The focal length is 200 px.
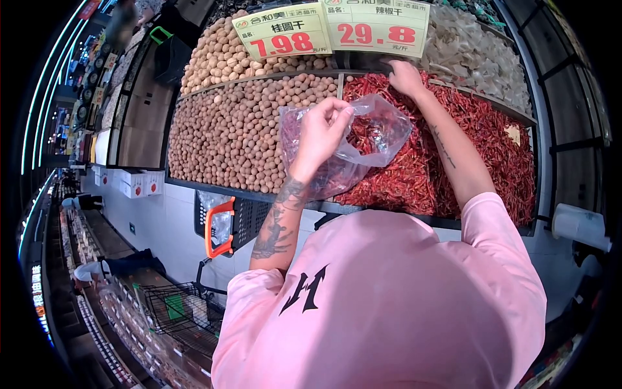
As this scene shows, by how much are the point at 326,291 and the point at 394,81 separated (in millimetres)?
449

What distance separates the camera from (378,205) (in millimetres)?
532

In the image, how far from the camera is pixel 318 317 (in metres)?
0.183

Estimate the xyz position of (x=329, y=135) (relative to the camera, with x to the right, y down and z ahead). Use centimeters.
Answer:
(2.1, -8.6, 29.9)

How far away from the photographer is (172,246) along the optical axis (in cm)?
193.7

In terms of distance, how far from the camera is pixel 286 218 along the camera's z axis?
0.340m

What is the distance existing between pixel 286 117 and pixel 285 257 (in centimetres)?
34.8

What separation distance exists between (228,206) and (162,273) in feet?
8.277

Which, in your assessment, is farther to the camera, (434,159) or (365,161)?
(434,159)

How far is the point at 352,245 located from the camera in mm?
308

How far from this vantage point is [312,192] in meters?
0.505

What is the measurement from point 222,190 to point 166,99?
1.925 meters

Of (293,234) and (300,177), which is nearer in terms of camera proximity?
(300,177)

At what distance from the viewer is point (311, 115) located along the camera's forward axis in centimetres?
29.1

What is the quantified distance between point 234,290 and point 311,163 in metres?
0.264

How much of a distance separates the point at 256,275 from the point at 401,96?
0.541m

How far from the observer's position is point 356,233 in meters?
0.348

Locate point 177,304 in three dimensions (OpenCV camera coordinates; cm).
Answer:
(-105.8, 86.9, 105.1)

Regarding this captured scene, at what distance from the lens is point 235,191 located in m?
0.635

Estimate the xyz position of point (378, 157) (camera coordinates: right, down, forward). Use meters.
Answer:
(0.124, -0.068, 0.382)
